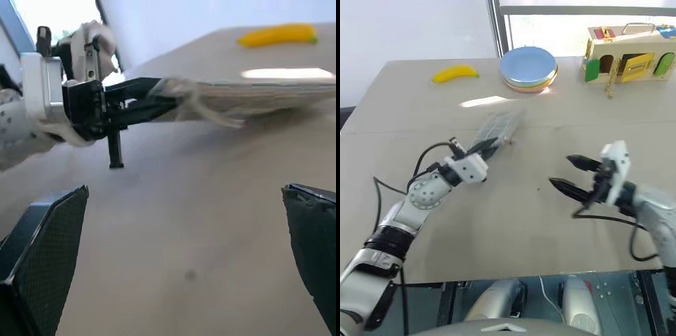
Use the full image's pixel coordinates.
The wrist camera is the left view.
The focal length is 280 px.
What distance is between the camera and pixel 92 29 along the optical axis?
11.15 inches

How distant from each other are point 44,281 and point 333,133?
30.1 centimetres

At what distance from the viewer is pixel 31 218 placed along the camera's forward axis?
0.069m

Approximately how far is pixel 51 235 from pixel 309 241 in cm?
7.2

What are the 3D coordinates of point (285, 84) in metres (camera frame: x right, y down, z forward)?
(0.133, -0.094, 0.313)

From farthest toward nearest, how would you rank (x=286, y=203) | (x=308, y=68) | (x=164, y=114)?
(x=308, y=68) > (x=164, y=114) > (x=286, y=203)

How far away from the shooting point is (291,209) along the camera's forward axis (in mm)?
94

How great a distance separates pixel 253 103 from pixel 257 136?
37 mm

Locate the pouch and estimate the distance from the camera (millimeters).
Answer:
(267, 94), 300 millimeters

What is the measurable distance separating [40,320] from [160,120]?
0.244m

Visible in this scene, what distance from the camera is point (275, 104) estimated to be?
0.314 m

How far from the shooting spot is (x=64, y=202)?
0.262 feet

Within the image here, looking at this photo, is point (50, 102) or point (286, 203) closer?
point (286, 203)

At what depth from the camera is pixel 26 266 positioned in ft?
0.192

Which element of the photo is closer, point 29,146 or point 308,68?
point 29,146

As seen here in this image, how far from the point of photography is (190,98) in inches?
10.67

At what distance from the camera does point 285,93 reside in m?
0.305

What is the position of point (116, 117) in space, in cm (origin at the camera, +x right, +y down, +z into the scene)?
(-5.1, -5.1, 27.4)
